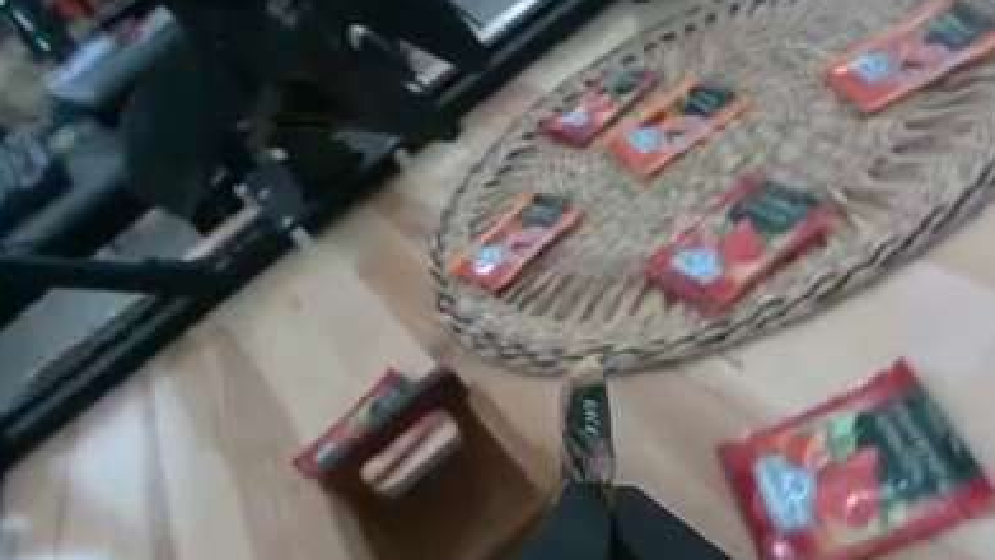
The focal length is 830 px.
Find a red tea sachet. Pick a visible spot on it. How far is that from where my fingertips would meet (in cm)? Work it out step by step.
Where the fingertips would meet: at (611, 515), depth ≈ 10.9 cm
Red tea sachet: at (858, 479), depth ≈ 27.5 cm
Forward = object depth − fingertip depth = 27.5 − 10.9 = 16.6 cm
Right of the fingertips ≈ 9.8 cm
Down from the fingertips ≈ 1.7 cm
Straight-line distance = √(forward² + right² + down²) = √(16.6² + 9.8² + 1.7²) = 19.4 cm
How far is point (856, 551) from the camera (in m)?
0.26
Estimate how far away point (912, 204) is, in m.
0.35
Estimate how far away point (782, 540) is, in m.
0.27
